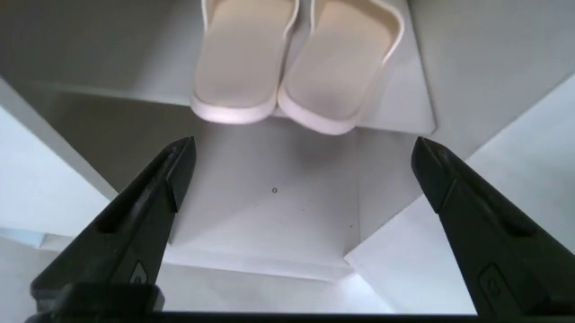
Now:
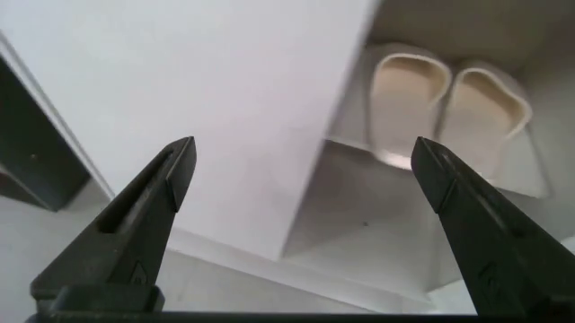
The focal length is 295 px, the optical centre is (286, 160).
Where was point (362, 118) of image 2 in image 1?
[188, 64]
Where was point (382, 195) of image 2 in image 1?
[297, 152]
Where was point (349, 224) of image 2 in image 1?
[260, 192]
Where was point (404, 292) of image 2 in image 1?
[321, 258]
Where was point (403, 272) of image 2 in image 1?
[320, 235]
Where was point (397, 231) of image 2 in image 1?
[314, 190]
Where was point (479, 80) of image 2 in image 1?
out of view
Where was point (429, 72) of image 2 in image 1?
out of view
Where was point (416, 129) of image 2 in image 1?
[259, 67]
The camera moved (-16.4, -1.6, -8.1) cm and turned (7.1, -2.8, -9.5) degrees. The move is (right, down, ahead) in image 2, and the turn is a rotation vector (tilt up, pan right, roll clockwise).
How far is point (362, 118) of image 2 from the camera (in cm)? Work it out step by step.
Same point in image 1: (188, 64)
Lens distortion: small
Corrected for the turn = (188, 64) rotated by (-7.1, 2.8, 9.5) degrees = (220, 91)
Disparity in x = 220 − 362 = -142 px
Pixels from centre = 220 − 286 = -66 px
Depth = (focal length × move right − pixels from centre × move ahead) / disparity = (295 × (-16.4) − (-66) × (-8.1)) / (-142) = (-4838 − 534.6) / (-142) = -5372.6 / (-142) = 37.8 cm
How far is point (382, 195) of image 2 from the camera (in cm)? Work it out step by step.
Same point in image 1: (297, 152)
Lens distortion: small
Corrected for the turn = (297, 152) rotated by (-7.1, 2.8, 9.5) degrees = (310, 192)
Disparity in x = 310 − 382 = -72 px
Pixels from centre = 310 − 286 = 24 px
Depth = (focal length × move right − pixels from centre × move ahead) / disparity = (295 × (-16.4) − 24 × (-8.1)) / (-72) = (-4838 − (-194.4)) / (-72) = -4643.6 / (-72) = 64.5 cm
